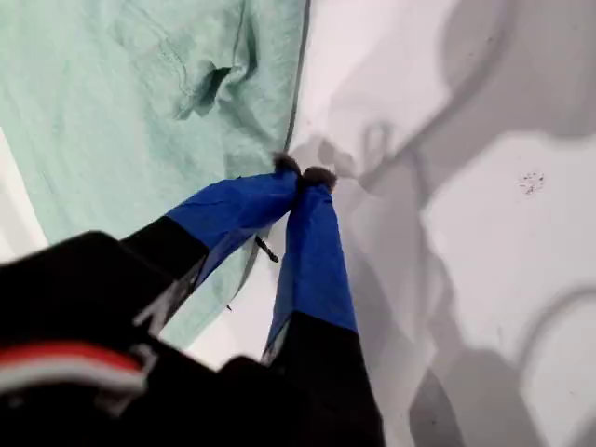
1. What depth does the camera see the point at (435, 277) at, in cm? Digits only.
16.2
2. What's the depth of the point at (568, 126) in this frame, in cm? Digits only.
12.3
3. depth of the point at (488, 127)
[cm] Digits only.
13.5
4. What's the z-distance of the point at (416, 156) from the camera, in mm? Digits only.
151
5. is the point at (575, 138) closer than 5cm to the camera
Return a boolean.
False
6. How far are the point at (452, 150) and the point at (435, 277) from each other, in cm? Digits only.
4.6
